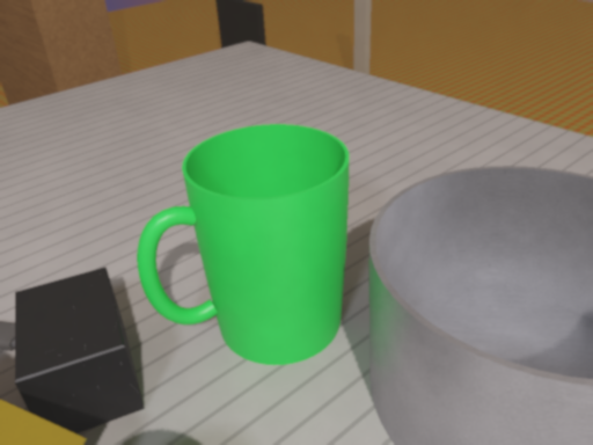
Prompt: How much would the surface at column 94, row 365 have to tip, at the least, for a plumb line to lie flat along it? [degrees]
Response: 0 deg.

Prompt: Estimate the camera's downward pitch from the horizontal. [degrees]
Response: 33 deg.

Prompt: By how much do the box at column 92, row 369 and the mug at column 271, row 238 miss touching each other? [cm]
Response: 1.7 cm.

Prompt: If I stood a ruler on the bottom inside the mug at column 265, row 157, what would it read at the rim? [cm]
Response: 10.9 cm.

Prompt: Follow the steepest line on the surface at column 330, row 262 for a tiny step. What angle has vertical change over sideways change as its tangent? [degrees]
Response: 87 deg.

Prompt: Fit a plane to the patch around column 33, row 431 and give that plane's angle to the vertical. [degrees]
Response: 59 deg.

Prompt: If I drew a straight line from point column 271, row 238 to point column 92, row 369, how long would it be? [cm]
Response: 10.9 cm.

